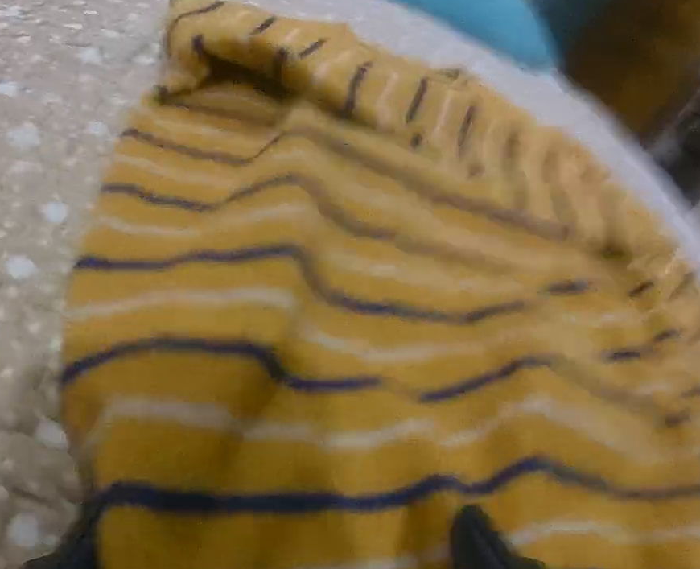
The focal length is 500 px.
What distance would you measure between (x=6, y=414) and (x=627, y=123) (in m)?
3.024

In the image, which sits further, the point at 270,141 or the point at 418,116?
the point at 418,116

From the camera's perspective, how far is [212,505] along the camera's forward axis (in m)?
0.090

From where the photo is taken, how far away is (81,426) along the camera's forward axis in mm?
97

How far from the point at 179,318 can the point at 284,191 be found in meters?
0.078

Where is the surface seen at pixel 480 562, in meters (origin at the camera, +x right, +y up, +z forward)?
(0.028, -0.054, 0.085)

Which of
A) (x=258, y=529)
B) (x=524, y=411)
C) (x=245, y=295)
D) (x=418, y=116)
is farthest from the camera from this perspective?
(x=418, y=116)

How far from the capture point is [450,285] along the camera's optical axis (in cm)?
20.5

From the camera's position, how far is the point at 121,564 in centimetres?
7.4

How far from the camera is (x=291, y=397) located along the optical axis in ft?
0.396

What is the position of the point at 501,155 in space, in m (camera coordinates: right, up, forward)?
(0.099, 0.086, 0.304)

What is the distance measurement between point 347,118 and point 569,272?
0.145 meters

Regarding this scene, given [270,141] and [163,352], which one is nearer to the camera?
[163,352]

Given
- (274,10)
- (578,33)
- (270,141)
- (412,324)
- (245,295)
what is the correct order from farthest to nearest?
(578,33)
(274,10)
(270,141)
(412,324)
(245,295)

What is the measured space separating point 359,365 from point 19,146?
0.537 feet

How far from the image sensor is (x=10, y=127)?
17.4cm

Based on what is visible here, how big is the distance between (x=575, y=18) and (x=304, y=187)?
11.583ft

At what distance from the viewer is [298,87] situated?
244 mm

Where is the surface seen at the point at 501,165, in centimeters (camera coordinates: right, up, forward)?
(9.6, 7.7, 29.8)

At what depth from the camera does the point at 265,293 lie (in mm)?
132

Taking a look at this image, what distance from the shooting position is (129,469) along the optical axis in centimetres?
8.5

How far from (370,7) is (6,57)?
0.439 metres

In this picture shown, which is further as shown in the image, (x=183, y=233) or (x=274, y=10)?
(x=274, y=10)
